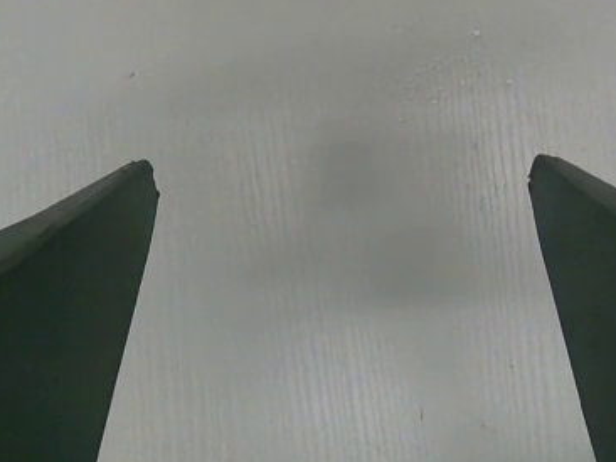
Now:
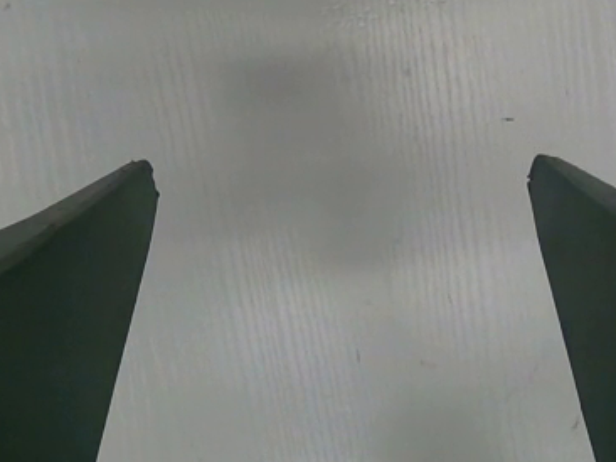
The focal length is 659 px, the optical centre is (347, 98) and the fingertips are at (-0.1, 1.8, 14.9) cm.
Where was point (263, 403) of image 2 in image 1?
[329, 454]
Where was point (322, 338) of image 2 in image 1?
[388, 393]
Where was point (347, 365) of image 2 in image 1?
[410, 422]
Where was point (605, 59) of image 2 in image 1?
out of view
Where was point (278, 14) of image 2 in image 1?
[359, 91]
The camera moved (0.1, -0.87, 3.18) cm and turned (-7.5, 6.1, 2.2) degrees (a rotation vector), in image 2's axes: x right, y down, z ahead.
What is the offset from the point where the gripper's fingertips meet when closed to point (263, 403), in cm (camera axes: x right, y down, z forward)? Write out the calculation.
Match in image 1: (329, 454)
Lens distortion: small
Without the rotation = (329, 454) rotated by (7.5, -6.1, -2.2) degrees = (273, 353)
Shift in y = 353 - 403 = -50 px
Pixels from centre = 353 - 98 = 255 px
Depth = (focal length · move down - pixels from centre · move ahead) / shift = (659 · (-0.87) - 255 · 3.18) / (-50) = (-573.33 - 810.9) / (-50) = -1384.23 / (-50) = 27.7 cm
Right of the camera = (x - centre x) · depth / focal length = (263 - 347) · 27.7 / 659 = -3.5 cm
Down from the camera = (y - centre y) · depth / focal length = (403 - 98) · 27.7 / 659 = 12.8 cm
Offset = (right, down, depth) - fingertips = (-3.5, 12.8, 27.7) - (-0.1, 1.8, 14.9) = (-3.4, 11.0, 12.8) cm
Would closing now pinch that exact spot? no
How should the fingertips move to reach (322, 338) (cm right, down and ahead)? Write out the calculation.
Match in image 1: (388, 393)
Lens distortion: small
Without the rotation = (388, 393) rotated by (7.5, -6.1, -2.2) degrees = (327, 294)
Shift in y = 294 - 338 = -44 px
Pixels from centre = 294 - 98 = 196 px
Depth = (focal length · move down - pixels from centre · move ahead) / shift = (659 · (-0.87) - 196 · 3.18) / (-44) = (-573.33 - 623.28) / (-44) = -1196.61 / (-44) = 27.2 cm
Right of the camera = (x - centre x) · depth / focal length = (322 - 347) · 27.2 / 659 = -1.0 cm
Down from the camera = (y - centre y) · depth / focal length = (338 - 98) · 27.2 / 659 = 9.9 cm
Offset = (right, down, depth) - fingertips = (-1.0, 9.9, 27.2) - (-0.1, 1.8, 14.9) = (-0.9, 8.1, 12.3) cm
Would closing now pinch that exact spot? no
